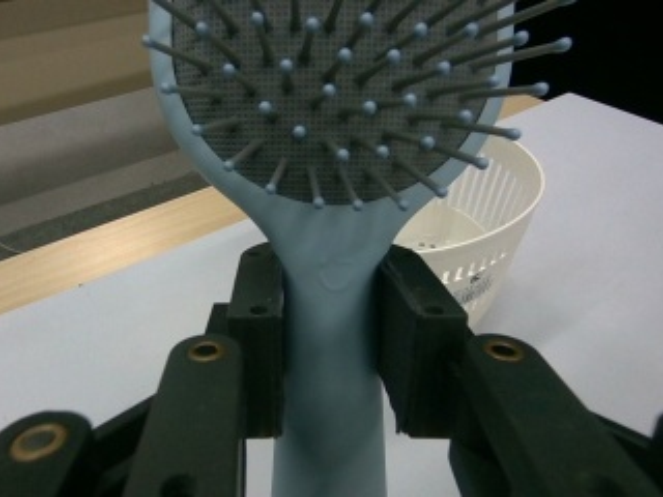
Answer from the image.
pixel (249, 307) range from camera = 78 millimetres.
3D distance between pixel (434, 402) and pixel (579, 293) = 310 millimetres.
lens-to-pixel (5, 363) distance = 288 millimetres.
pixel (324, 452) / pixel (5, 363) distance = 298 millimetres.
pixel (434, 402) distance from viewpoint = 81 millimetres.
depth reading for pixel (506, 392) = 64 millimetres.
